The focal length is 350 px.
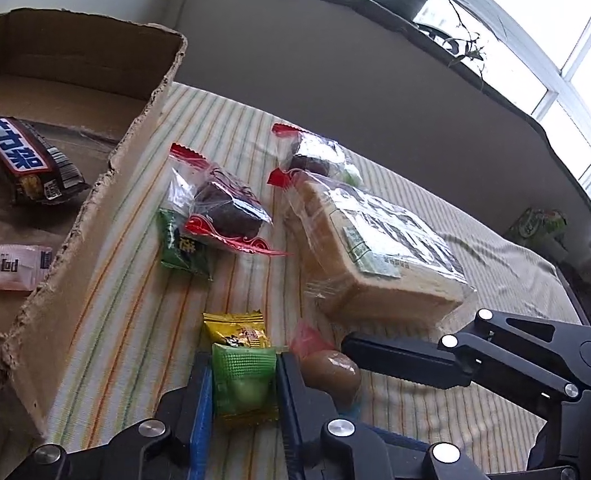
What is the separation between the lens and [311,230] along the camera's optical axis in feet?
0.60

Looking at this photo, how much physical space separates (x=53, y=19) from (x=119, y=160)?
205 mm

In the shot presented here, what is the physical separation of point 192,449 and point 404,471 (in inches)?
1.98

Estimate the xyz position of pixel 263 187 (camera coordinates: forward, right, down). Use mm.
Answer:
(230, -21, -35)

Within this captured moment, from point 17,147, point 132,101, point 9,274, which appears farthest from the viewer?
point 132,101

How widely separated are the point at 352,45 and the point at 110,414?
0.72 meters

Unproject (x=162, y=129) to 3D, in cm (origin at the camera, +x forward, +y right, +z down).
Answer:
(22.8, -9.3, -8.2)

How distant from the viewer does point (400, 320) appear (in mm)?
190

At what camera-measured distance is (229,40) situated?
61.1 cm

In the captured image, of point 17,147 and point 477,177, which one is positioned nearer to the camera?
point 17,147

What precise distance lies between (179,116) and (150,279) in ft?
0.54

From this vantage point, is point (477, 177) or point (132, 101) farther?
point (477, 177)

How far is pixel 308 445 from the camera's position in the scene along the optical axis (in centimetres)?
7.1

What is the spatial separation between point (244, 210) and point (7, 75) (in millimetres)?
239

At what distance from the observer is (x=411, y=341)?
142 millimetres

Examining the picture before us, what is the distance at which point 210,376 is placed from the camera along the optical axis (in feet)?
0.34

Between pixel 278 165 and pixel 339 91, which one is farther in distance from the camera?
pixel 339 91

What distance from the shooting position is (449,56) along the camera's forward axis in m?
0.63

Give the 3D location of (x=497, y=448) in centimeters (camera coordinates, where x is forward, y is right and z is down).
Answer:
(16.2, 13.4, 12.4)

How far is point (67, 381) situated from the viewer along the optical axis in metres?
0.09

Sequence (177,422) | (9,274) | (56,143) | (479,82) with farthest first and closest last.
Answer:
(479,82) → (56,143) → (9,274) → (177,422)

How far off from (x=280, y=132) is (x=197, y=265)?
15.4 cm

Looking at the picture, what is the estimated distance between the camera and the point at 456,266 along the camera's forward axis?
21.4cm
